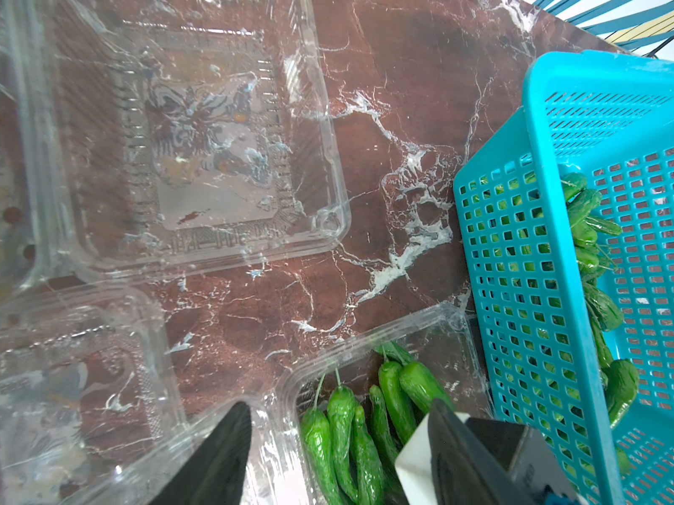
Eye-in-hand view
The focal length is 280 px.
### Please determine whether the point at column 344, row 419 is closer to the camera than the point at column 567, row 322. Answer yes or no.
no

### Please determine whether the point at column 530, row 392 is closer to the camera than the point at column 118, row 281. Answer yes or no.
no

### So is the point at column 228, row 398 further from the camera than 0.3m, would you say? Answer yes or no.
no

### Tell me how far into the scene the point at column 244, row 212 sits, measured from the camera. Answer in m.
0.199m

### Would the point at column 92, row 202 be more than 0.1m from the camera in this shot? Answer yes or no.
yes

